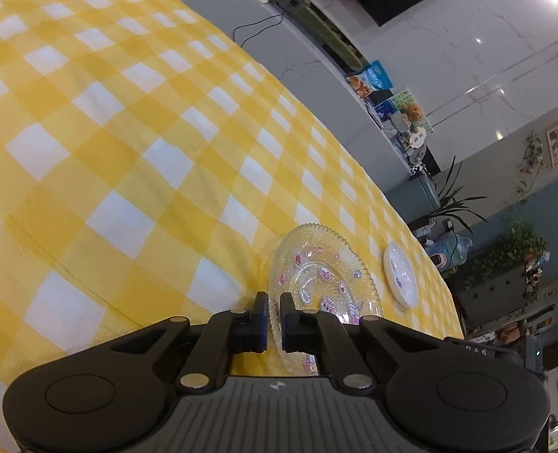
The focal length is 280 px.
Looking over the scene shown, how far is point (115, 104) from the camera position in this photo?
0.14 meters

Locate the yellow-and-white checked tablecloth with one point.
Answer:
(127, 164)

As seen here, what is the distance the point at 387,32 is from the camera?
4.089 ft

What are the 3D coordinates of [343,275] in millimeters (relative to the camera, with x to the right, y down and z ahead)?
(50, 38, 211)

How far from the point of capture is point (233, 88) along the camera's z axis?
257mm

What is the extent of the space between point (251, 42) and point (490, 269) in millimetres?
2774

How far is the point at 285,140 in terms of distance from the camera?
0.941ft

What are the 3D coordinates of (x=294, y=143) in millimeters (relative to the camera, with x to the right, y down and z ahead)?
(18, -93, 301)

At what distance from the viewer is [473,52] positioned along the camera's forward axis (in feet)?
3.81

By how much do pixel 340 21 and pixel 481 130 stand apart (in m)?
1.24

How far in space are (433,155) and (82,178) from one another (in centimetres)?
212.7

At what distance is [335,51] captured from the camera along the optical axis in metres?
1.42

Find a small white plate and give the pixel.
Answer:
[400,274]

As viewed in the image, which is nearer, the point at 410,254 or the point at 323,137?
the point at 323,137

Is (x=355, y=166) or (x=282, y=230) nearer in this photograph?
(x=282, y=230)

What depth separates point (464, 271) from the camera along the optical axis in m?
2.36

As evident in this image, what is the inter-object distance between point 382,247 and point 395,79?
1.56m

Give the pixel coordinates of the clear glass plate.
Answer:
[324,279]

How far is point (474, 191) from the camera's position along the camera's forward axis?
186.9 centimetres

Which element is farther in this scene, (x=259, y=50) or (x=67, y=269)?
(x=259, y=50)
